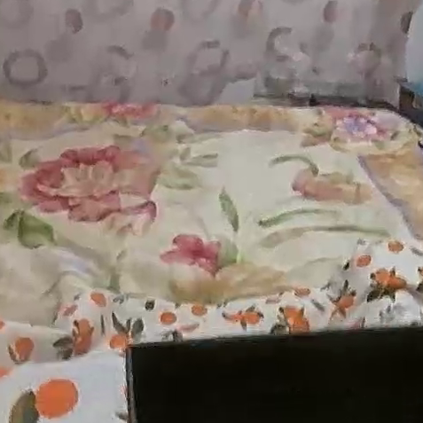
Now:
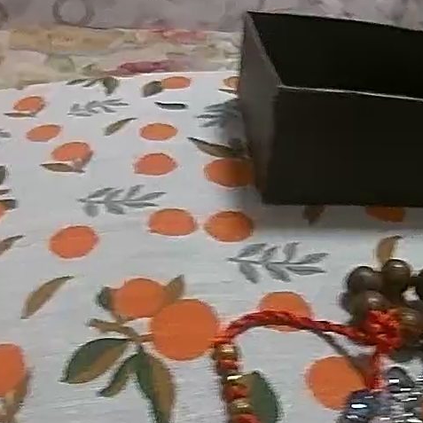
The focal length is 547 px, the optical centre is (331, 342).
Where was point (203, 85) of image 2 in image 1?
[93, 400]
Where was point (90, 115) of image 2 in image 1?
out of view
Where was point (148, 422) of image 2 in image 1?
out of view
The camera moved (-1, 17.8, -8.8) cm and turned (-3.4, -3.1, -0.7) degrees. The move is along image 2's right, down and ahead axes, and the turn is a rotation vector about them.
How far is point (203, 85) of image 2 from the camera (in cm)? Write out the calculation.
In image 1: (93, 400)
Lens distortion: too large to triangulate
Estimated depth ≈ 32.1 cm
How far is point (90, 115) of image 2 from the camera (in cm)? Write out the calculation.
In image 1: out of view, so can't triangulate
Estimated depth ≈ 27.6 cm
